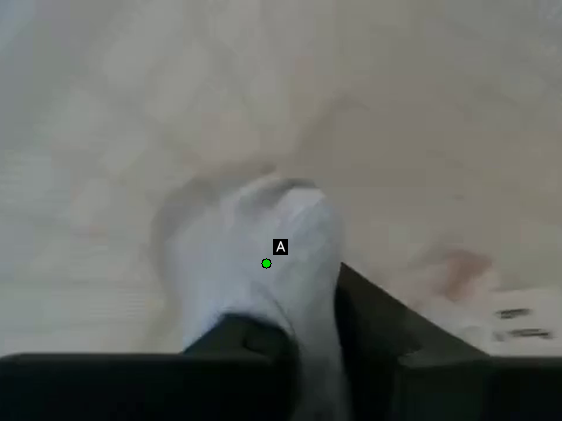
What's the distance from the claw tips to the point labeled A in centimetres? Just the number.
2.5

